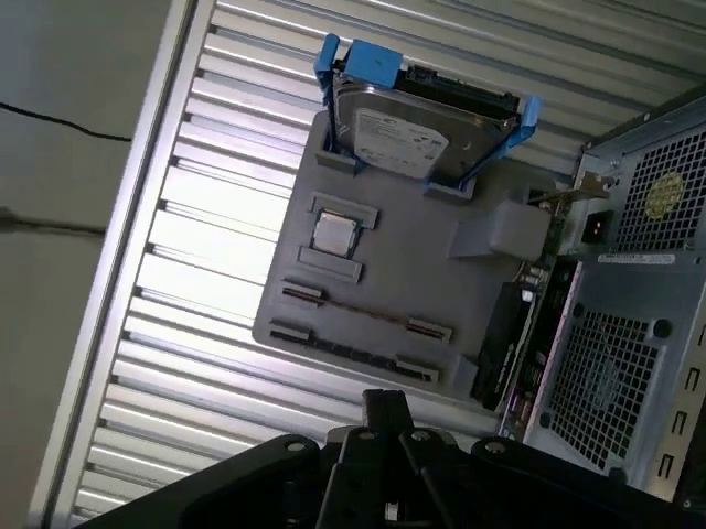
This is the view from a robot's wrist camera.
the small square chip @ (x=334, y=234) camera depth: 361 millimetres
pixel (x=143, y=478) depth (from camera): 380 millimetres
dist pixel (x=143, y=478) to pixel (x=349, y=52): 382 millimetres
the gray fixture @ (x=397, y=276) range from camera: 370 millimetres
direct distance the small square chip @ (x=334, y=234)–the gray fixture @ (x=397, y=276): 64 millimetres
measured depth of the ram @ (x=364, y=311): 367 millimetres
